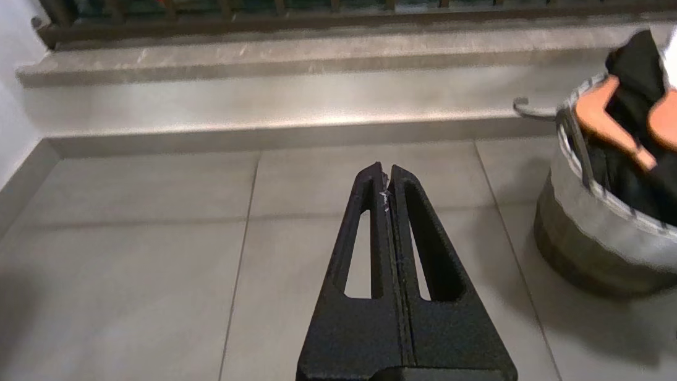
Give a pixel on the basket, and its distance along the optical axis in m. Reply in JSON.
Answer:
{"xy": [603, 240], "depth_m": 0.597}

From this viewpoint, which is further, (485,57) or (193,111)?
(193,111)

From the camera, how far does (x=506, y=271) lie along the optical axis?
81.9cm

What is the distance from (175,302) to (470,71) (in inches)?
33.04

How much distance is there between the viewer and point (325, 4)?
3.067 feet

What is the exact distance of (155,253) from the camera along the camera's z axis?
0.905 m

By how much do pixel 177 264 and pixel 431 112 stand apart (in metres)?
0.715

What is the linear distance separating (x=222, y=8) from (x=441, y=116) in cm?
58.4

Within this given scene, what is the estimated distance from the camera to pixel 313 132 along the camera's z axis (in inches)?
42.18

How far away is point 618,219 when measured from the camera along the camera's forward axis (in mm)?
537

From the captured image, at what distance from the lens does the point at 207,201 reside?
1.000m

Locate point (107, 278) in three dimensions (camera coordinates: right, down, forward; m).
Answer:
(-0.496, 0.188, 0.873)

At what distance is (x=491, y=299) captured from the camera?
0.778 m

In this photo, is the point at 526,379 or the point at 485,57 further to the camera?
the point at 485,57

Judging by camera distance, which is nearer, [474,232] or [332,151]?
[474,232]

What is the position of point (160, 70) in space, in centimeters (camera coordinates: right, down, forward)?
(-40.3, -27.2, 92.6)

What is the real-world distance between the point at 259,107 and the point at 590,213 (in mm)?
767

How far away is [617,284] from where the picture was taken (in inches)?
26.67
